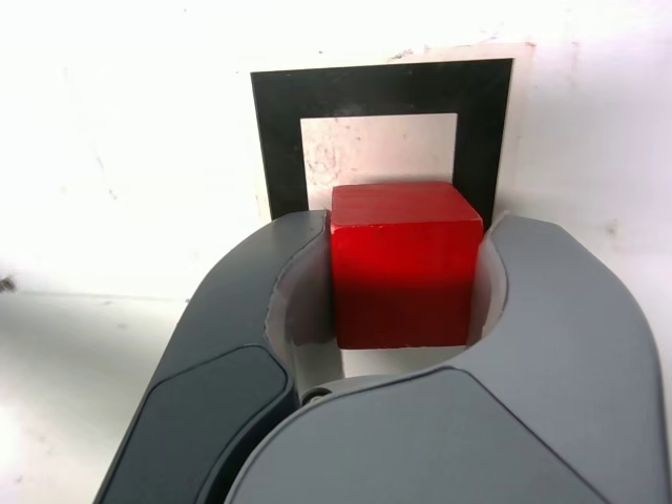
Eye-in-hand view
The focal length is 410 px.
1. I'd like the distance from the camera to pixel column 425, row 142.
Roughly 6.4 inches
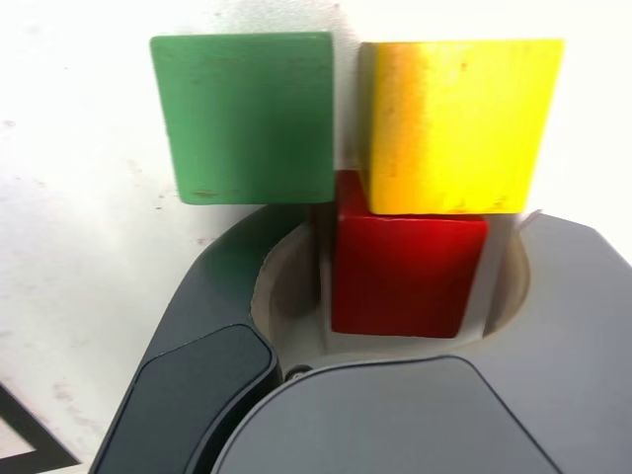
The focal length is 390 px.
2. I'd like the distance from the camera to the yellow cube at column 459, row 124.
Roughly 3.6 inches
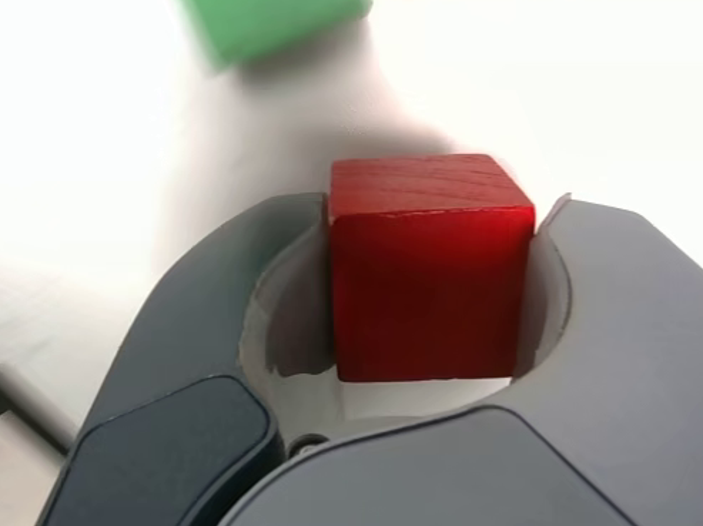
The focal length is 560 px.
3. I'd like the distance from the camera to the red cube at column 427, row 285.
Roughly 4.3 inches
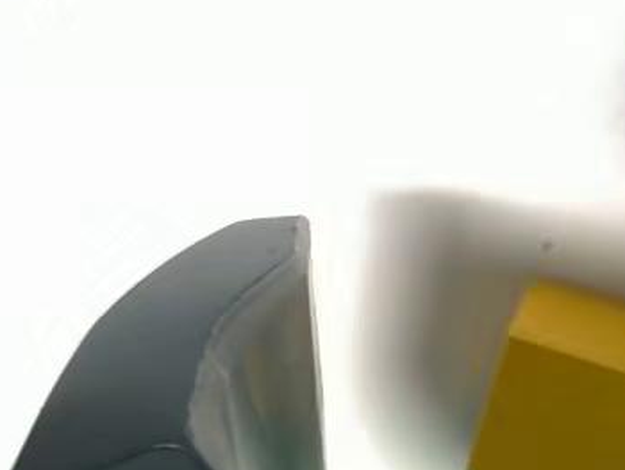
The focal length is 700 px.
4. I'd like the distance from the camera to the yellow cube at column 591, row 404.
Roughly 5.9 inches
